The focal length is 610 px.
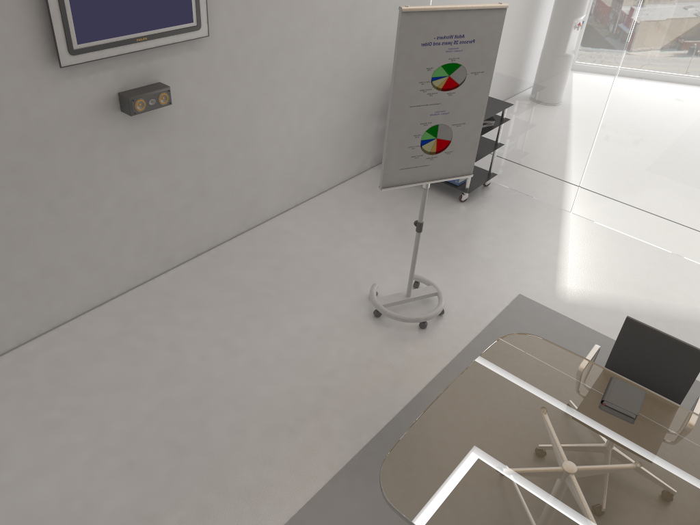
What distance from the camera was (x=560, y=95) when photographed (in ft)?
17.5

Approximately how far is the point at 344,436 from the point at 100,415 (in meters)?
1.39

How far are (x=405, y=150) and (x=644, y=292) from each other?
2487 mm

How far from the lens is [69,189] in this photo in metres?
3.66

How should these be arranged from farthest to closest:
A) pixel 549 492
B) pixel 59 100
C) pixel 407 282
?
pixel 407 282 → pixel 59 100 → pixel 549 492

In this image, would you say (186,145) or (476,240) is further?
(476,240)

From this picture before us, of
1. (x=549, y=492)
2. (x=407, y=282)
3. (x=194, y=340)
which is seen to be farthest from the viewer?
(x=407, y=282)

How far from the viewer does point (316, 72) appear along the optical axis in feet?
16.2

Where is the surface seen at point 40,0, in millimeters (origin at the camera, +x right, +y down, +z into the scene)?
(-1576, -1335, 3088)

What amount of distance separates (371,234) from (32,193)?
104 inches

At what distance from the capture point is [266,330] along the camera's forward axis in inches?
162

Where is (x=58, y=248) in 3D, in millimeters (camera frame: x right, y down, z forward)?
(-1815, -87, 3773)

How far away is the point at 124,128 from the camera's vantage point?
3779 mm

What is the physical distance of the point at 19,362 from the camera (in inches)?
147

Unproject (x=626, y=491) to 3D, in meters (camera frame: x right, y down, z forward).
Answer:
(1.11, 0.92, 2.44)

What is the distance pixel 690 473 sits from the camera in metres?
2.54

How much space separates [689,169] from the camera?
4.93m

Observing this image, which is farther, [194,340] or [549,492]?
[194,340]

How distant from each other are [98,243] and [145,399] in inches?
44.0

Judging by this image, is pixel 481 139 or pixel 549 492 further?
pixel 481 139

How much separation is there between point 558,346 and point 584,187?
289 centimetres

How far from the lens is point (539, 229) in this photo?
547cm

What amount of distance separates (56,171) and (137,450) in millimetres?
1672
